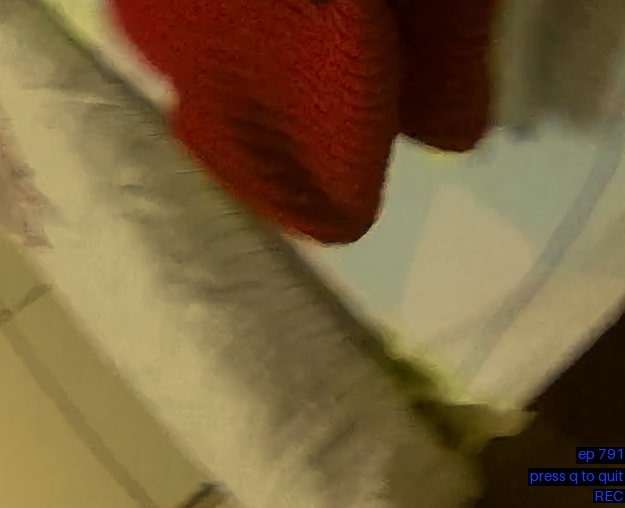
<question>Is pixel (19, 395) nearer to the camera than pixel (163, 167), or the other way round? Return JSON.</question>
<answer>{"result": "pixel (163, 167)"}</answer>
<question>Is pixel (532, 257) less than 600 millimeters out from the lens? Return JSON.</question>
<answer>{"result": true}</answer>
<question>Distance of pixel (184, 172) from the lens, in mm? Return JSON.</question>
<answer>{"result_mm": 554}</answer>
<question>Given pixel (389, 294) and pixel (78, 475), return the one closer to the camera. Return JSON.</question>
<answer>{"result": "pixel (389, 294)"}</answer>
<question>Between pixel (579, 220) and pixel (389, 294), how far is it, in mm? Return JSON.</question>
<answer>{"result_mm": 168}</answer>
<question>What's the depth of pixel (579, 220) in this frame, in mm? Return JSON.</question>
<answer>{"result_mm": 266}</answer>
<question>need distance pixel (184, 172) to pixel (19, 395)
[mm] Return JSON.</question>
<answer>{"result_mm": 1660}</answer>
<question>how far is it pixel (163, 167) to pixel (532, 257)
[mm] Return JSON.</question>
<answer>{"result_mm": 344}</answer>
